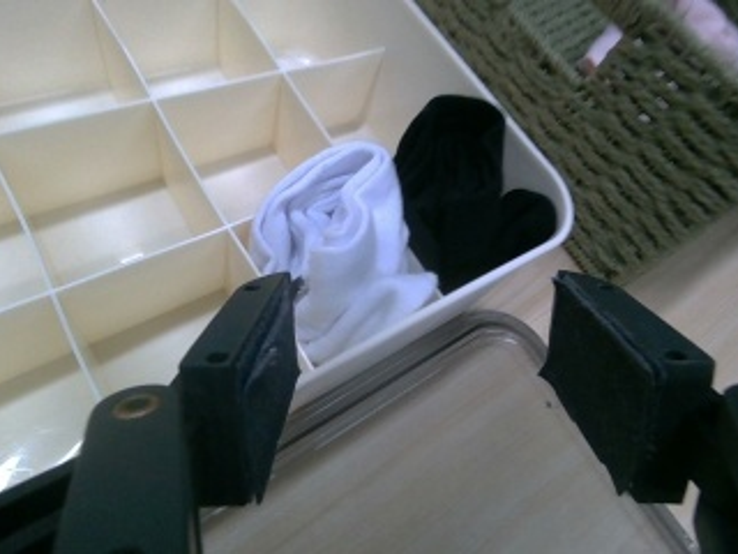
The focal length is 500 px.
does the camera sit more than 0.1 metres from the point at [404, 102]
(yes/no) yes
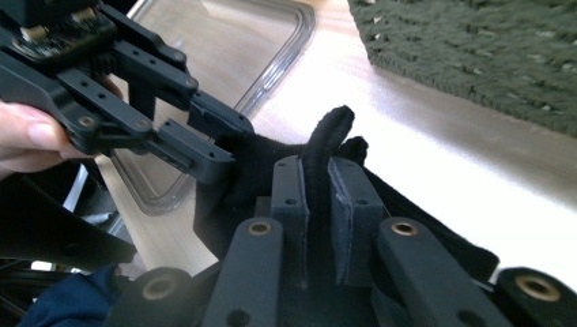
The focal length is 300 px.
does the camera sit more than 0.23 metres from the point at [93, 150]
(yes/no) no
